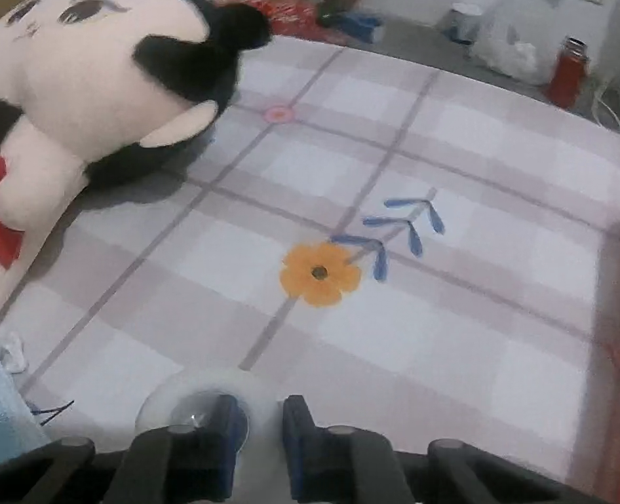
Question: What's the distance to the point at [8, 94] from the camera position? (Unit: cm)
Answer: 18.8 cm

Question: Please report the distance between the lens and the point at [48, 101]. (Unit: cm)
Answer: 18.4 cm

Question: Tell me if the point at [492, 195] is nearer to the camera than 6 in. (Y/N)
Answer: N

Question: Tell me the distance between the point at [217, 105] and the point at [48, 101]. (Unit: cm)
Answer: 7.8 cm

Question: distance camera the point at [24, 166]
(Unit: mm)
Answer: 179 mm

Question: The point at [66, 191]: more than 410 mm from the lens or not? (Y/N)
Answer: N

